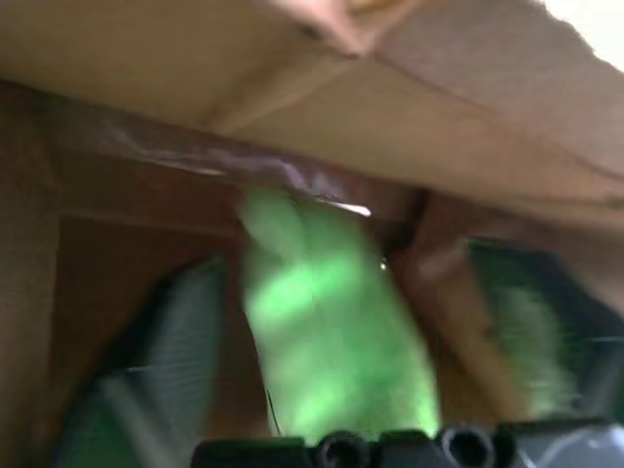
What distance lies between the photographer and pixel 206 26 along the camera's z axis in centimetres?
6.3

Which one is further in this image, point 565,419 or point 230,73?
point 230,73

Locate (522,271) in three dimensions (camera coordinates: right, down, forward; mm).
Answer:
(47, 8, 83)

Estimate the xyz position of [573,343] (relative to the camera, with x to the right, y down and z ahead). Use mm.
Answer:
(48, 20, 68)

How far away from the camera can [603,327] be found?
6.5 centimetres

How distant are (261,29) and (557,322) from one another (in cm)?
7.5

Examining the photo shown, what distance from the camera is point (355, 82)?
0.072 meters

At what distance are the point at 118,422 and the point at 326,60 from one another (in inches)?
2.74

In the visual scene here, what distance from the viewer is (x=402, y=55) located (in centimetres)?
6.2

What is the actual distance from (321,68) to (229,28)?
0.057ft

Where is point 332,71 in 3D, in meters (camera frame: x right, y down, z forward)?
(0.005, -0.029, 0.070)

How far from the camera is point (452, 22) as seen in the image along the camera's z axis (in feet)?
0.166

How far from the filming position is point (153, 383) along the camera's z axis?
2.56 inches

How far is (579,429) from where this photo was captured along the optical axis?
53 millimetres

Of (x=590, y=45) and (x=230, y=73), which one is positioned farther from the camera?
(x=230, y=73)

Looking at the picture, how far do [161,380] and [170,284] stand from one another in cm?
2.1

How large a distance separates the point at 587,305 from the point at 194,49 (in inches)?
3.44

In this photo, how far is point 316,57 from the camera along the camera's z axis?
0.218ft

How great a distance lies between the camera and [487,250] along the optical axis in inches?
3.74
